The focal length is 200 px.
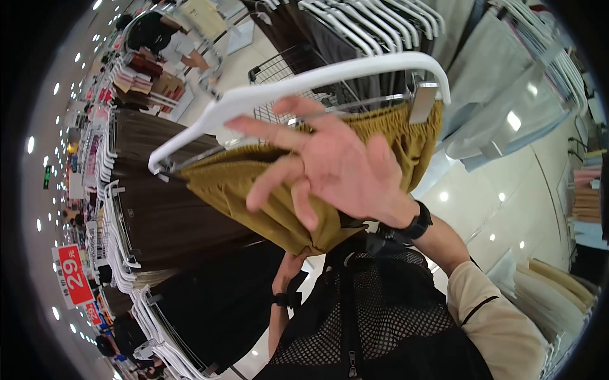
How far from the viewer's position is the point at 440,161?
3.994ft

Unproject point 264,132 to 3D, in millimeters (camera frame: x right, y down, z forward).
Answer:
(-45, -54, 149)

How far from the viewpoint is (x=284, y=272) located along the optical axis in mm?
498

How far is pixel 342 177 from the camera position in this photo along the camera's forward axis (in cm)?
18.7

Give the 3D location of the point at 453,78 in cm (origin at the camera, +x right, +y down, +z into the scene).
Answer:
(50.1, -44.6, 49.3)

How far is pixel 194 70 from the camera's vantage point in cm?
198.2

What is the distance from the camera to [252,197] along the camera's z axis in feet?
0.396

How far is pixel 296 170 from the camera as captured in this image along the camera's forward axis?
162mm

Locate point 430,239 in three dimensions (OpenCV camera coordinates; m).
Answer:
(0.169, 0.063, 0.258)

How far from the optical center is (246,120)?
0.460 ft

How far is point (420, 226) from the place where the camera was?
234 mm

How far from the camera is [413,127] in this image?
6.97 inches
